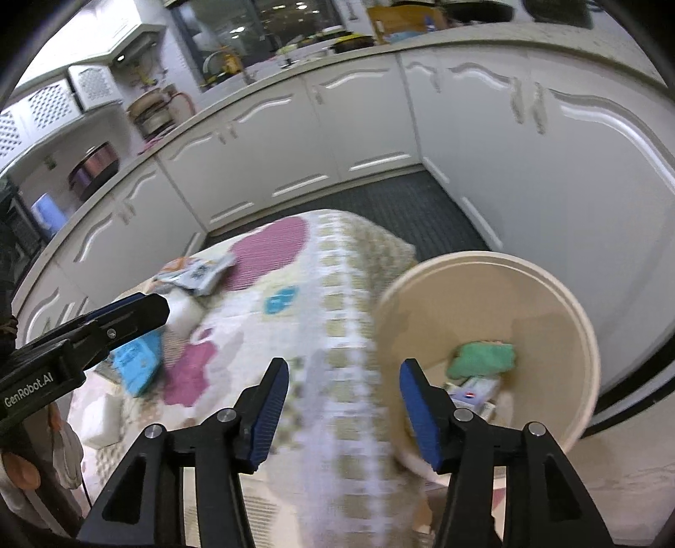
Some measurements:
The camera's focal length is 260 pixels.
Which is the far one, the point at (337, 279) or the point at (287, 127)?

the point at (287, 127)

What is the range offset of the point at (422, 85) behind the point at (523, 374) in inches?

approximately 16.4 inches

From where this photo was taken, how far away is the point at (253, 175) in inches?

approximately 49.8 inches

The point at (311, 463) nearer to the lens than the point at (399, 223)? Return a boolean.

true

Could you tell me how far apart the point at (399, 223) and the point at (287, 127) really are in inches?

approximately 29.2 inches

